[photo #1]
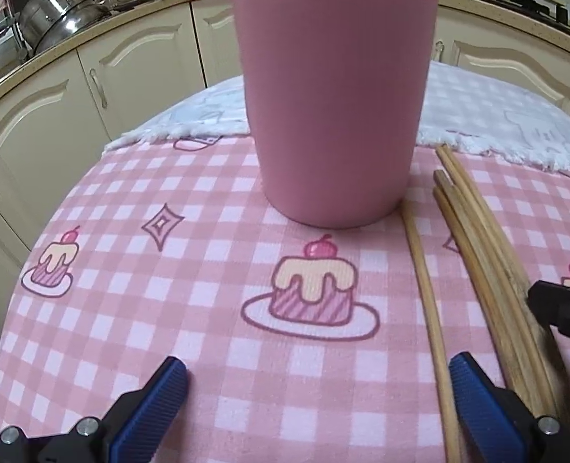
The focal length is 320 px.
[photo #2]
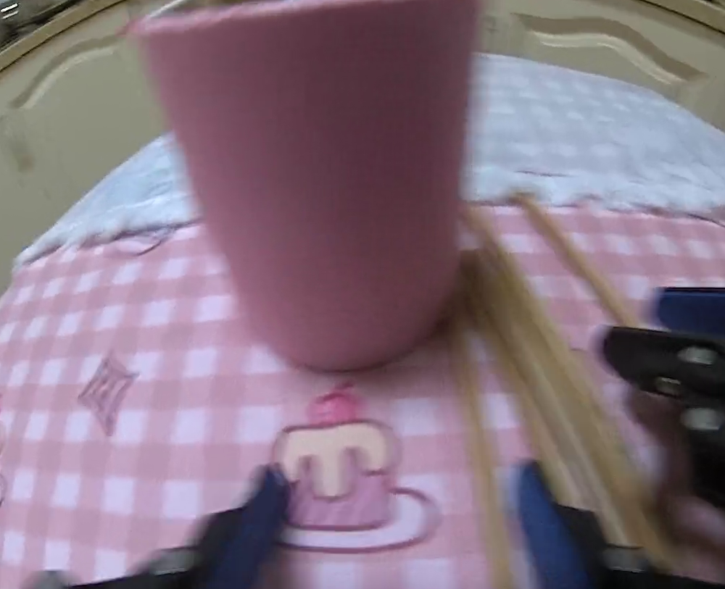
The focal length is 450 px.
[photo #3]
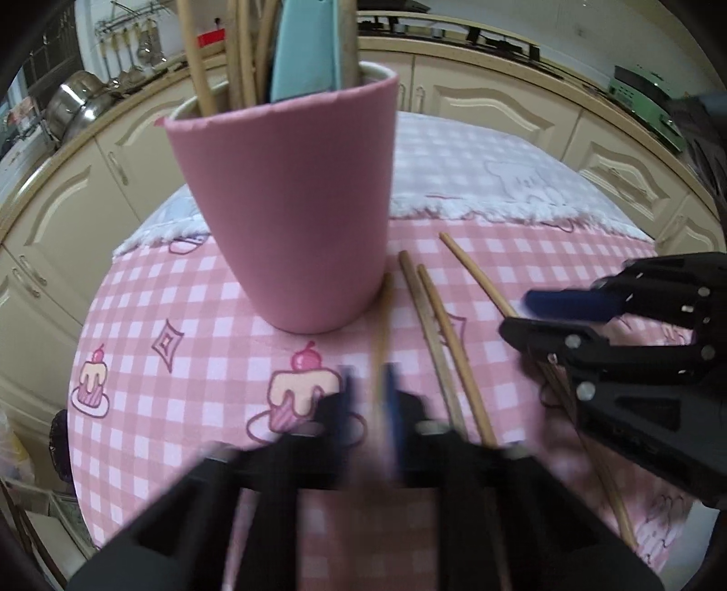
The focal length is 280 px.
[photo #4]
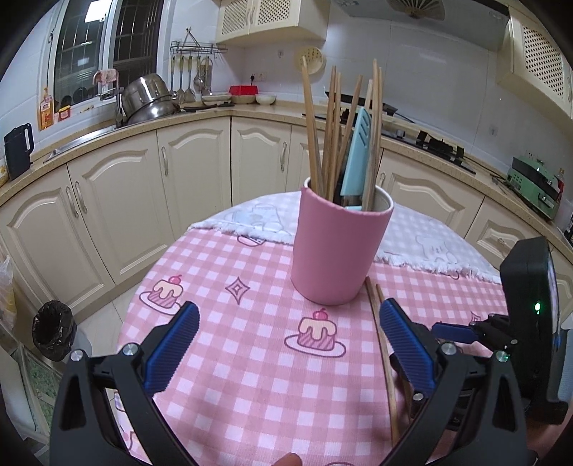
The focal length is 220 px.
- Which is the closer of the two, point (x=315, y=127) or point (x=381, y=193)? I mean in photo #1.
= point (x=315, y=127)
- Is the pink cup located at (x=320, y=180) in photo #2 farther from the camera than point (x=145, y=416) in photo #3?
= No.
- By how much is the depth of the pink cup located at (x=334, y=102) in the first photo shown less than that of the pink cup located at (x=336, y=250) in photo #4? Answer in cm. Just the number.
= 6.7
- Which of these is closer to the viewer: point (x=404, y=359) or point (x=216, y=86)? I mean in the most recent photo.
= point (x=404, y=359)
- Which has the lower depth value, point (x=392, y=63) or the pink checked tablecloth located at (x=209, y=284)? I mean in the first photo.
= point (x=392, y=63)
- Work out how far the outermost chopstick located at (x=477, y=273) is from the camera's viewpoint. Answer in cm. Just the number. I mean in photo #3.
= 15.8
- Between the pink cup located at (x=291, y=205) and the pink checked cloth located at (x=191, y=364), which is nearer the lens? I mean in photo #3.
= pink cup
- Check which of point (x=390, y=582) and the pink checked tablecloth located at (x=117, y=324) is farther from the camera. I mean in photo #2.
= pink checked tablecloth located at (x=117, y=324)
